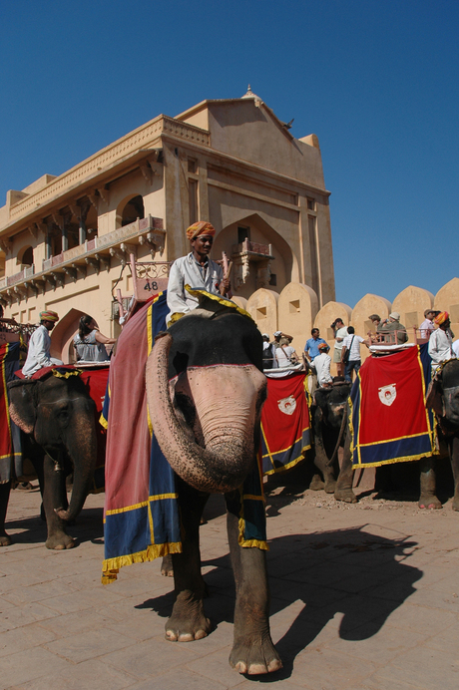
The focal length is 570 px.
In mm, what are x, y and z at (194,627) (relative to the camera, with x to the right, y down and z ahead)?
(-202, 1610, 3266)

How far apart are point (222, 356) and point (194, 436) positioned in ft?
1.38

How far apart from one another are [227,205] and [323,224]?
665 cm

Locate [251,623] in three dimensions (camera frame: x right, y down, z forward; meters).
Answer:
(0.11, 1.38, 2.85)

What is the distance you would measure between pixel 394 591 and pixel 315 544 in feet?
4.71

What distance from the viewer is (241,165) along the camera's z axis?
2558 cm

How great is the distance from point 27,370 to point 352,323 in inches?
345

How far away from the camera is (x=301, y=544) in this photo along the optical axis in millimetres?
5312

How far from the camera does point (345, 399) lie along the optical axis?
8453 millimetres

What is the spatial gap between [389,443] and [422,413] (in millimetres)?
561

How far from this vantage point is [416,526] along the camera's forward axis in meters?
5.89

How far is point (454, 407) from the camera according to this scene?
642cm

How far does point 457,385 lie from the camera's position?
6457 millimetres

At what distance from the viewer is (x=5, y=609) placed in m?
3.87

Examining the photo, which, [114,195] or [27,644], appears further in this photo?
[114,195]

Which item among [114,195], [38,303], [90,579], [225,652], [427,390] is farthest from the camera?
[38,303]

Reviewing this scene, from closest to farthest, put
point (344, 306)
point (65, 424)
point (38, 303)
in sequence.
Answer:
point (65, 424), point (344, 306), point (38, 303)

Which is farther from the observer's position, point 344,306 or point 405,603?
point 344,306

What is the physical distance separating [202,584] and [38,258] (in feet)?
96.6

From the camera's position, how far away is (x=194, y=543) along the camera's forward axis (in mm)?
3479

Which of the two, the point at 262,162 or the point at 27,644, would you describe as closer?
the point at 27,644

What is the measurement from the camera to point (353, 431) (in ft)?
25.0

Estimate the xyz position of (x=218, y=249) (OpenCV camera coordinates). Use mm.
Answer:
(-504, -4187, 25219)
